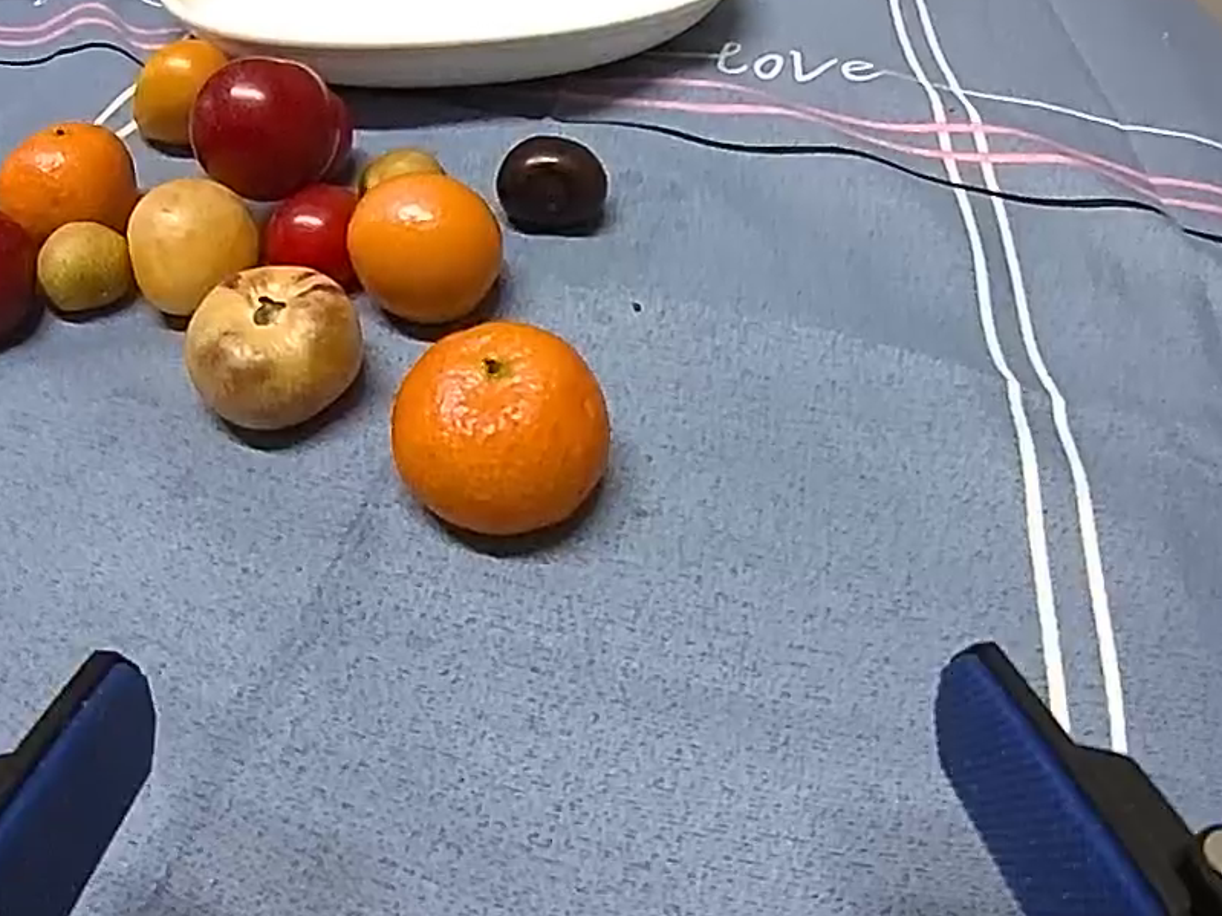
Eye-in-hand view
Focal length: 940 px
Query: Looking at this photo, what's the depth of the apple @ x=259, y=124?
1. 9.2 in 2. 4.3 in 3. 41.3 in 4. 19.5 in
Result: 1
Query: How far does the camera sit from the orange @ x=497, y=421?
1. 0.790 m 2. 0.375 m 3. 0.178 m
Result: 3
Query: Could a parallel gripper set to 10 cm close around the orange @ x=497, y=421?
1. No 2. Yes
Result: 2
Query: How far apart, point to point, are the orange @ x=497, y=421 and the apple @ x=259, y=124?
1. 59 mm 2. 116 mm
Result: 2
